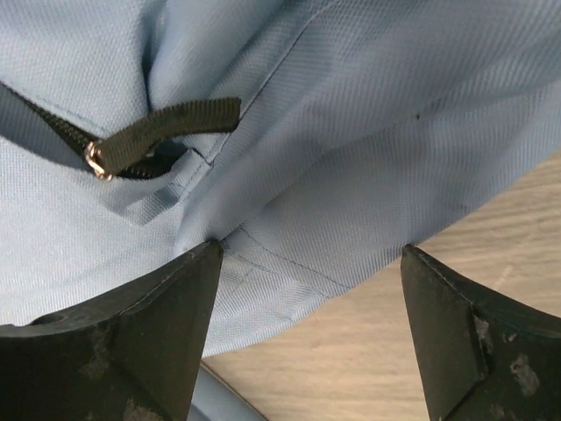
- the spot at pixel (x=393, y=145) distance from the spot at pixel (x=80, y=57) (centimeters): 10
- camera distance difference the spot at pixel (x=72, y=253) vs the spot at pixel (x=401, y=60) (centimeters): 10
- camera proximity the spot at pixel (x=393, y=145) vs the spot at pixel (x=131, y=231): spot at pixel (x=393, y=145)
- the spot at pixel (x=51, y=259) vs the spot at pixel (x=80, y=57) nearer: spot at pixel (x=80, y=57)
